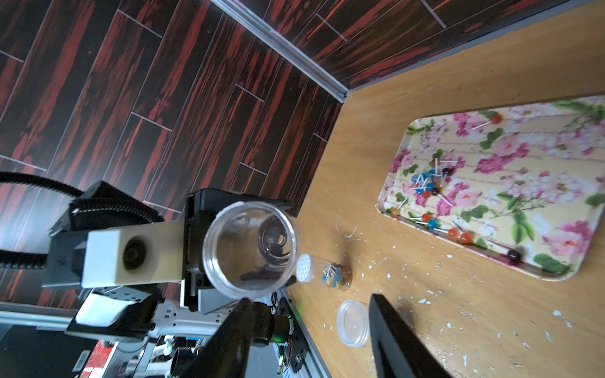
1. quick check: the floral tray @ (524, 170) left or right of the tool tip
Right.
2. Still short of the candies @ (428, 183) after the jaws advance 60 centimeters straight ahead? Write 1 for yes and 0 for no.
0
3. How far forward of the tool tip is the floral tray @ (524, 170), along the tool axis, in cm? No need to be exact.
Approx. 21 centimeters.
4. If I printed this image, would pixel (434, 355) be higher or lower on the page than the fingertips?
Lower.
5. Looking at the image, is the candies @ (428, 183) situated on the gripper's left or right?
Right.
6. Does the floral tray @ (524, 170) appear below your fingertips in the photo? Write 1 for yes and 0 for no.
0.
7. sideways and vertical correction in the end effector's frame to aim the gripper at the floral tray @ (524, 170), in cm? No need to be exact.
30 centimeters to the right; 2 centimeters down.
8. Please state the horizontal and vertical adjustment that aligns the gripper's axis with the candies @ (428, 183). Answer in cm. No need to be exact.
23 centimeters to the right; 8 centimeters down.
